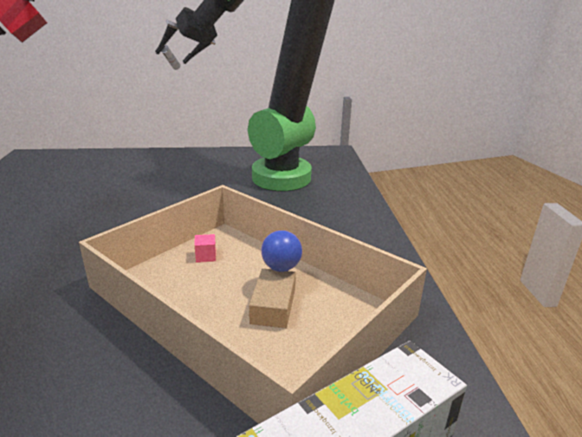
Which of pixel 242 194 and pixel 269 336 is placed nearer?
pixel 269 336

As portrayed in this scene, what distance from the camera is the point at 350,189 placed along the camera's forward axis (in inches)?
37.92

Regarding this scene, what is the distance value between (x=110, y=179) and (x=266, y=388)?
72.4 cm

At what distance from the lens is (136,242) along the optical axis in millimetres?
677

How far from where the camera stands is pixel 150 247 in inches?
27.58

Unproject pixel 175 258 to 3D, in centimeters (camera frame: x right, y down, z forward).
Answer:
(-18.2, 6.3, 70.9)

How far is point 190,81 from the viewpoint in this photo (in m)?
2.751

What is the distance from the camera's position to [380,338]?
1.716ft

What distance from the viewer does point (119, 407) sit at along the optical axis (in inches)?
18.35

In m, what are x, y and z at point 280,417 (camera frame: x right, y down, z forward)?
(-0.009, 0.167, 0.381)

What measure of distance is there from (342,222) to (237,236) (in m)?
0.196

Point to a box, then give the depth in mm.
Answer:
(272,298), 575 mm

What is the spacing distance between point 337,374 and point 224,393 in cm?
12.2

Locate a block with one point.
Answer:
(20, 18)

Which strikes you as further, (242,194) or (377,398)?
(242,194)

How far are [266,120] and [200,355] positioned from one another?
1.754 ft

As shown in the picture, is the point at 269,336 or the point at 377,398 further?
the point at 269,336

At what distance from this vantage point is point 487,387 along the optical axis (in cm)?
50.2

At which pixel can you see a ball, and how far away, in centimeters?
[281,251], 59.7 centimeters

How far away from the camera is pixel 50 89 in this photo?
2518mm
